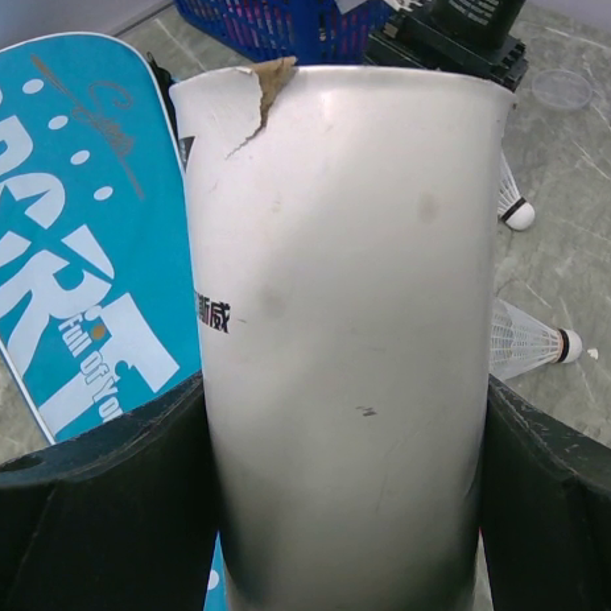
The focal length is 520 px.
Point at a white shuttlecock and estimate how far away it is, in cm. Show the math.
Pixel: (524, 343)
Opposite edges: (517, 375), (540, 322)
Size in pixels = √((540 − 517)² + (375 − 322)²) = 58 px
True size ≈ 4.7 cm
Distance = focal length × true size ÷ size in pixels = 520 × 4.7 ÷ 58 = 42.1 cm
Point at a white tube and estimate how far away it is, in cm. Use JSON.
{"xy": [342, 223], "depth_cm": 8.0}
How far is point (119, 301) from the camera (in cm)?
37.2
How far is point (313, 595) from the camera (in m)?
0.097
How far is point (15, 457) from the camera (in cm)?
36.0
